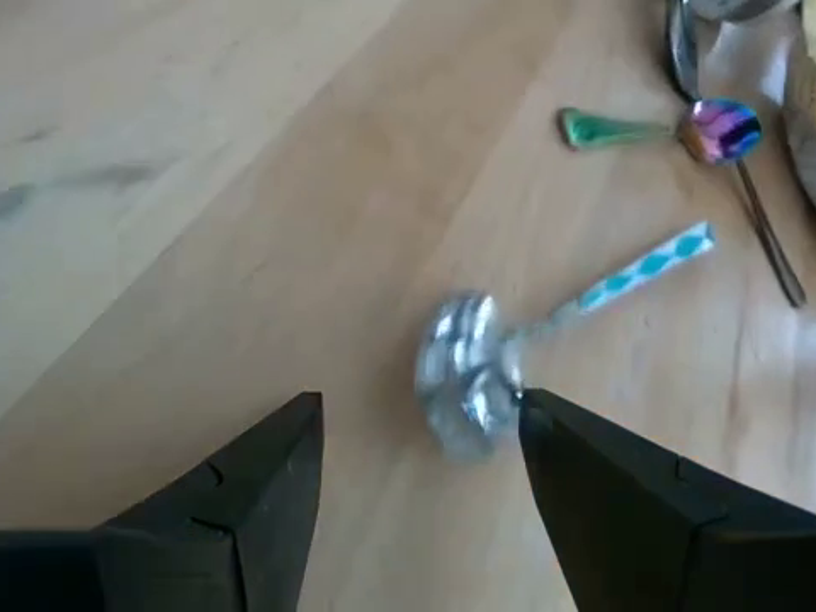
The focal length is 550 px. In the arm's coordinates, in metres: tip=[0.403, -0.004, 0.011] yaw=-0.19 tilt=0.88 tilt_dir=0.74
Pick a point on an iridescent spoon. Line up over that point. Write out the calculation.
Iridescent spoon: pixel (470, 351)
Spot straight below the gripper: (380, 414)
Error right in the picture ≈ 0.019 m
Error up in the picture ≈ 0.014 m
Picture right, in the arm's axes = (cos(yaw), sin(yaw)) = (cos(-0.19), sin(-0.19)) = (0.982, -0.189)
Picture up, in the arm's axes = (-sin(yaw), cos(yaw)) = (0.189, 0.982)
Move = error right * picture right + error up * picture up = 0.019 * (0.982, -0.189) + 0.014 * (0.189, 0.982) = (0.021, 0.010) m
New position = tip + move = (0.403, -0.004) + (0.021, 0.010) = (0.424, 0.006) m
Length of the move = sqrt(0.021^2 + 0.010^2) = 0.023 m
Lined up before moving (within 0.02 m)? 0.023 >= 0.02, so no
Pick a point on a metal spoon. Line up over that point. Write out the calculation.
Metal spoon: pixel (680, 41)
Spot straight below the gripper: (380, 414)
Error right in the picture ≈ 0.150 m
Error up in the picture ≈ 0.168 m
Picture right, in the arm's axes = (cos(yaw), sin(yaw)) = (cos(-0.19), sin(-0.19)) = (0.982, -0.189)
Picture up, in the arm's axes = (-sin(yaw), cos(yaw)) = (0.189, 0.982)
Move = error right * picture right + error up * picture up = 0.150 * (0.982, -0.189) + 0.168 * (0.189, 0.982) = (0.179, 0.137) m
New position = tip + move = (0.403, -0.004) + (0.179, 0.137) = (0.582, 0.133) m
Length of the move = sqrt(0.179^2 + 0.137^2) = 0.225 m
Lined up before moving (within 0.02 m)? 0.225 >= 0.02, so no
